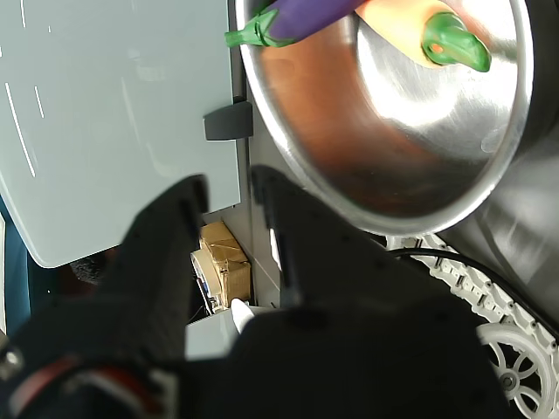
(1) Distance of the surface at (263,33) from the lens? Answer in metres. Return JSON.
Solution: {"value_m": 0.231}
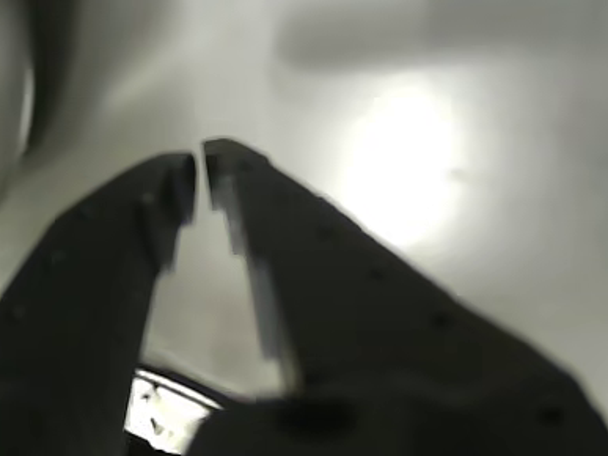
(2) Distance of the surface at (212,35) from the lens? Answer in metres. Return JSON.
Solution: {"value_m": 0.137}
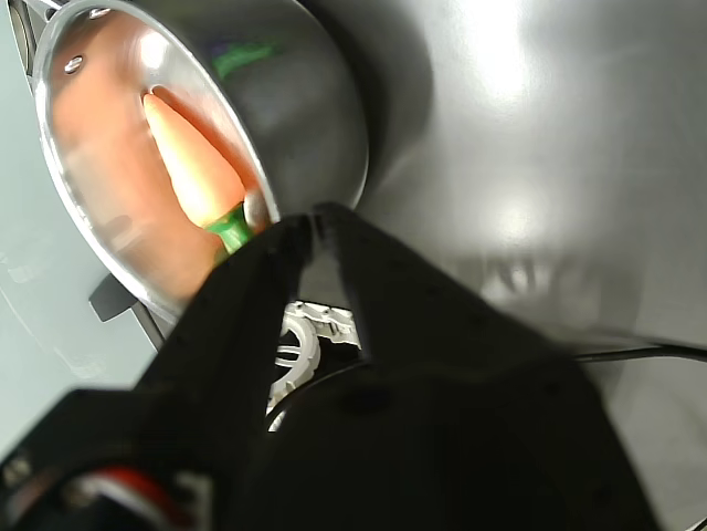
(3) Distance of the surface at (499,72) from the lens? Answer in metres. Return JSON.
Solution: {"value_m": 0.193}
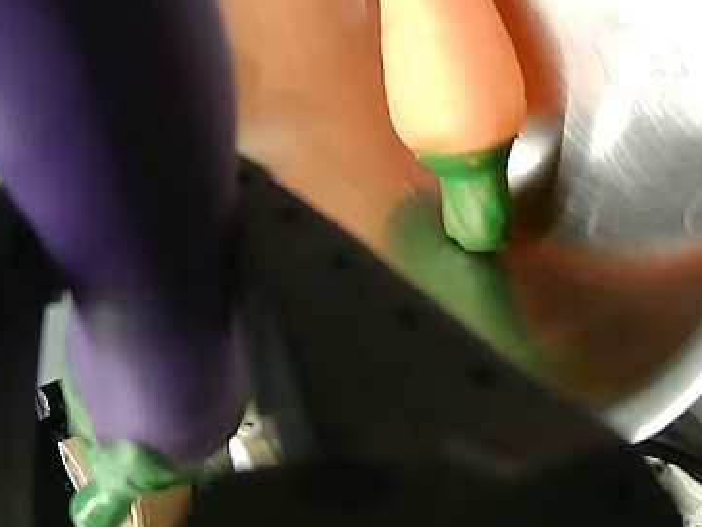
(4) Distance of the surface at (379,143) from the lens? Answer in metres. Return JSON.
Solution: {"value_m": 0.290}
